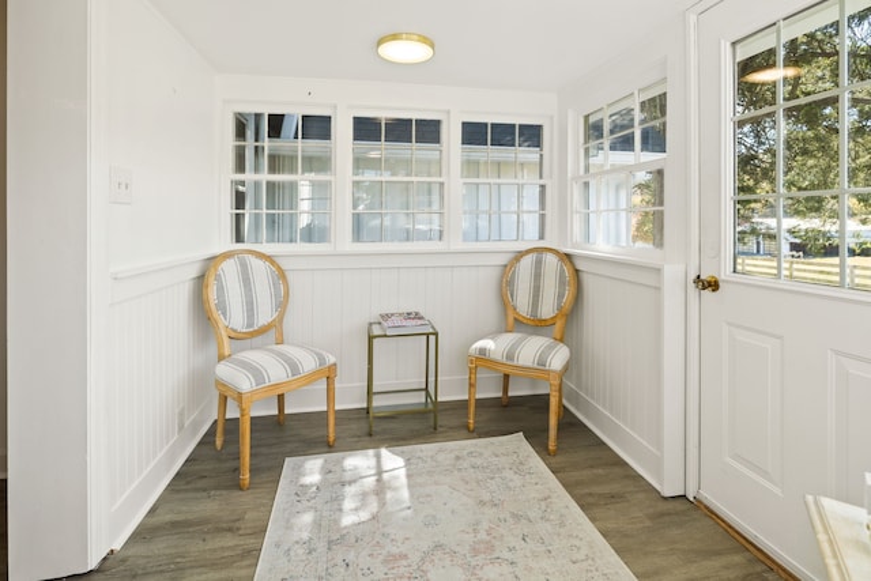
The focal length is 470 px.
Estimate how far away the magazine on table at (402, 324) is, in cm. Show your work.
Edges: (380, 326), (431, 322)
Real size ~ 32.0 cm
Apparent size = sqrt((431 - 380)**2 + (326 - 322)**2) = 51 px
Depth = focal length * real size / apparent size = 470 * 32.0 / 51 = 294.9 cm
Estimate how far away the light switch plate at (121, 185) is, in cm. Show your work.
Edges: (121, 166), (120, 204)
Real size ~ 14.7 cm
Apparent size = sqrt((121 - 120)**2 + (204 - 166)**2) = 38 px
Depth = focal length * real size / apparent size = 470 * 14.7 / 38 = 181.8 cm
